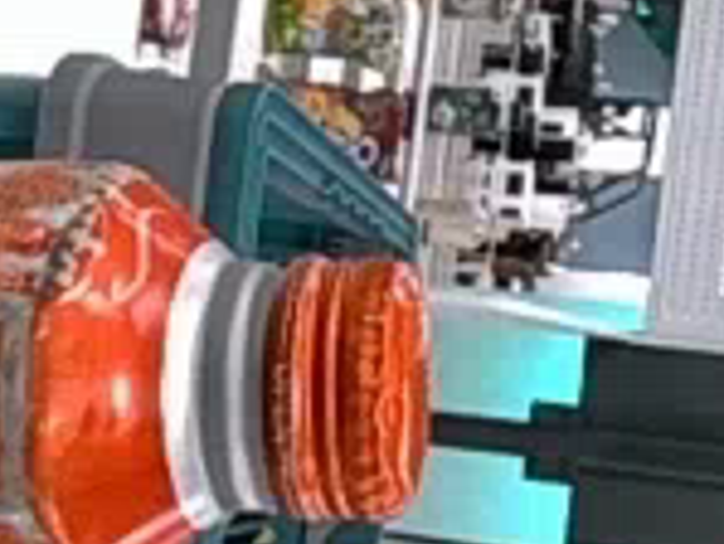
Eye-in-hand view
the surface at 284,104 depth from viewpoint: 0.30 m
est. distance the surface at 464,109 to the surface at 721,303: 0.50 m
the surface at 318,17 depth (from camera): 1.64 m
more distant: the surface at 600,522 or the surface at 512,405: The surface at 512,405
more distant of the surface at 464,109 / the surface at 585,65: The surface at 585,65
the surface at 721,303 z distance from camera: 1.59 m
